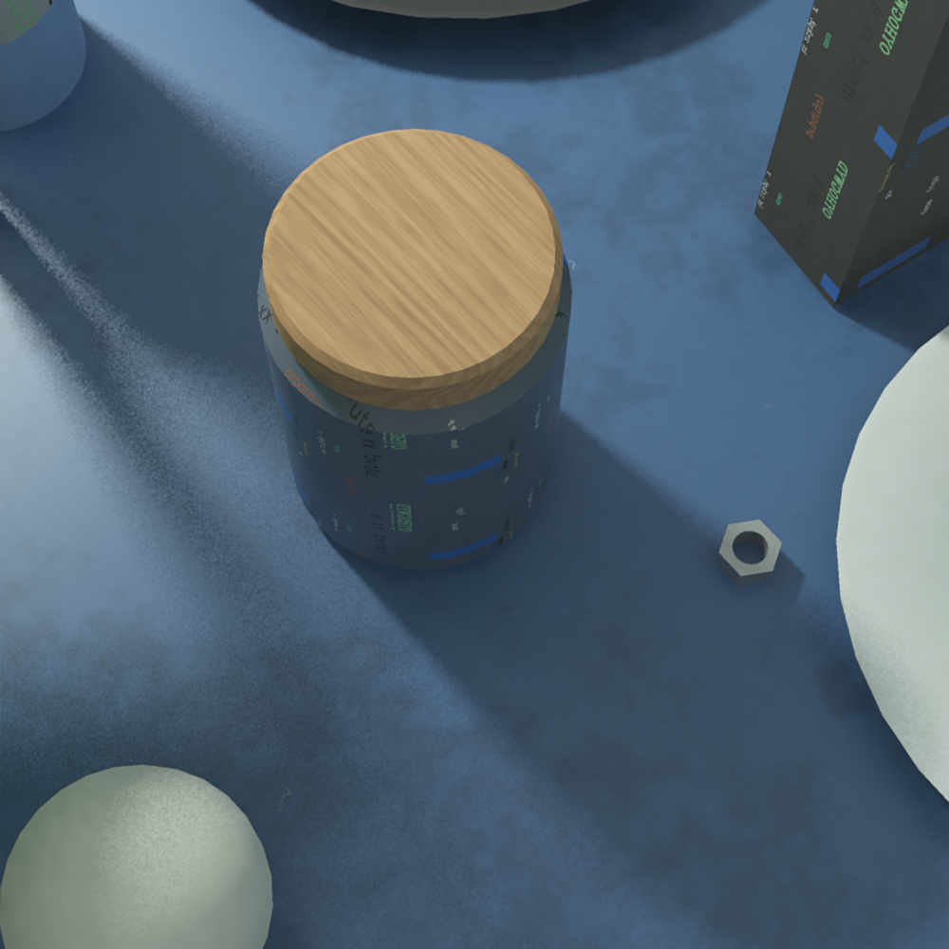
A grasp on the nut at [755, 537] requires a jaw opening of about 1.6 cm.
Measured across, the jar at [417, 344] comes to 7.5 cm.
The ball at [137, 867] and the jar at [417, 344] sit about 13.8 cm from each other.
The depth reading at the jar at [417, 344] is 40.8 cm.
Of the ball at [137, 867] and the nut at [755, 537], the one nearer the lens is the ball.
